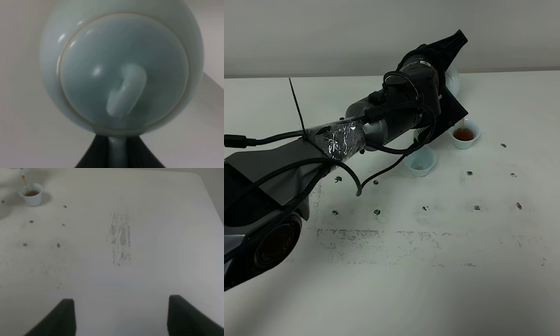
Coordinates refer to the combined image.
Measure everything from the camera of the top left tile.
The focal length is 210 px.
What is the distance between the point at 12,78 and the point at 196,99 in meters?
0.231

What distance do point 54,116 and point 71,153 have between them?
2.11 inches

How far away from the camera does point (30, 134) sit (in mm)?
275

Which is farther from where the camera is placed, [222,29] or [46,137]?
[46,137]

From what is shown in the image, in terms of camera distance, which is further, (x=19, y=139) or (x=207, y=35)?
(x=19, y=139)

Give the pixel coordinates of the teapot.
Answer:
(122,67)

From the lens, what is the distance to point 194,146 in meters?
0.284

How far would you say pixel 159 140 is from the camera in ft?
0.917

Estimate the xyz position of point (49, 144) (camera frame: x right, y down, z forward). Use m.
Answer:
(-0.080, 0.079, 0.278)

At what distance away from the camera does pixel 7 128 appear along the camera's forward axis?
10.60 inches

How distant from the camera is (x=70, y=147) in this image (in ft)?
0.912

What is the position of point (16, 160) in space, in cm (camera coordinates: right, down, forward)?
(-12.3, 9.9, 27.6)

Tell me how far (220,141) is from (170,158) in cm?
7.1

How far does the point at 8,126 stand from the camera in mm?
269

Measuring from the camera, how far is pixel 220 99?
0.280 m

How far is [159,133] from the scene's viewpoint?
0.278 meters

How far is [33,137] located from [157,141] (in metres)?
0.161
